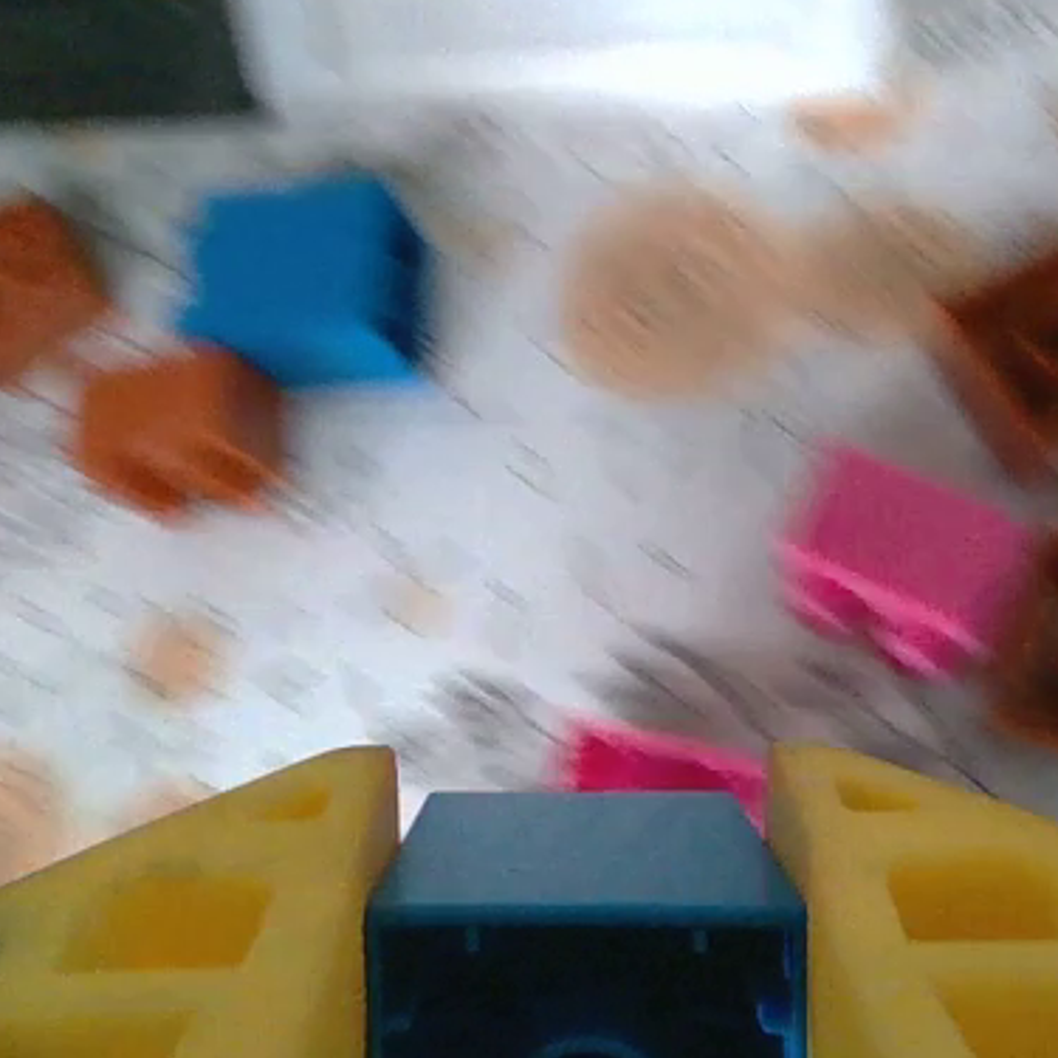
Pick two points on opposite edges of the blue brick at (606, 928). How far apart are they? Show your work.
Actual size ≈ 2.8 cm
Endpoints: (368, 928), (805, 928)
Apparent size = 805 - 368 = 437 px
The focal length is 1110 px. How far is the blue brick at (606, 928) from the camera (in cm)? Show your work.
Distance from the camera = focal length × actual size / apparent size = 1110 × 2.8 / 437 = 7.1 cm
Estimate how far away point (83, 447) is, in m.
0.201
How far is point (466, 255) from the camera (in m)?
0.235
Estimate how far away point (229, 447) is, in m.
0.198
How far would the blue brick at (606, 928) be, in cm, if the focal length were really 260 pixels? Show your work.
Distance from the camera = focal length × actual size / apparent size = 260 × 2.8 / 437 = 1.7 cm
